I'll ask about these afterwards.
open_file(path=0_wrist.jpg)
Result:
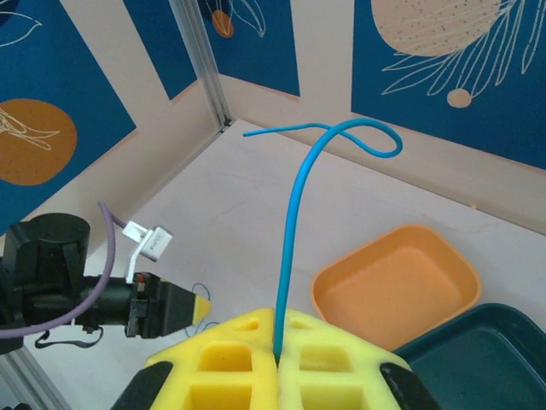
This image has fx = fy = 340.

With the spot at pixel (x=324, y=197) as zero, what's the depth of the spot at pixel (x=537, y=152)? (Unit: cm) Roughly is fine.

-21cm

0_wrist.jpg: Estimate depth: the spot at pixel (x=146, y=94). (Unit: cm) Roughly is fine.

76cm

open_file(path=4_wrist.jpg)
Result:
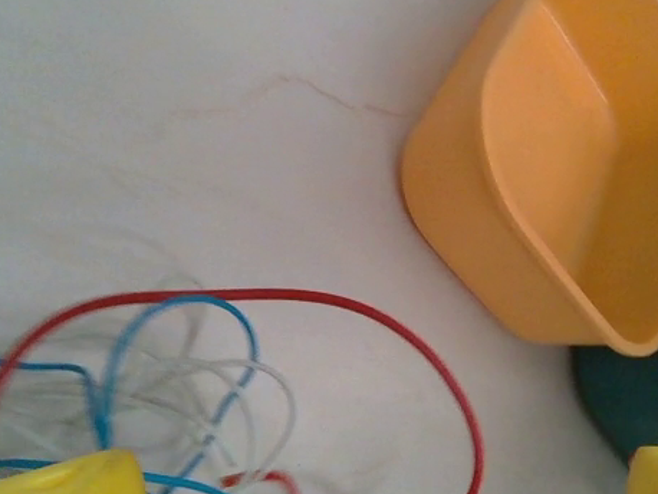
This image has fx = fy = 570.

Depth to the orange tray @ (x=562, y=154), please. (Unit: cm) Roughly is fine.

36cm

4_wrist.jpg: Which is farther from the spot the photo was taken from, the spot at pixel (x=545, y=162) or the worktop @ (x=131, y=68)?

The spot at pixel (x=545, y=162)

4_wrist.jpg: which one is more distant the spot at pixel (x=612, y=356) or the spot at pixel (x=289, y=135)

The spot at pixel (x=612, y=356)

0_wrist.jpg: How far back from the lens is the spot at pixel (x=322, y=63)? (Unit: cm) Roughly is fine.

64cm

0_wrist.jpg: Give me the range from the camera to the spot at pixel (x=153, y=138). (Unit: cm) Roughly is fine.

82cm

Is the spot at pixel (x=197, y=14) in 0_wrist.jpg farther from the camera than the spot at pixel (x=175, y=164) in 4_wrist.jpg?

Yes

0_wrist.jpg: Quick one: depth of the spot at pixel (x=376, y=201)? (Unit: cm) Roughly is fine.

69cm

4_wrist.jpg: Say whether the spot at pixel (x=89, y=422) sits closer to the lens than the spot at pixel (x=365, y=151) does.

Yes

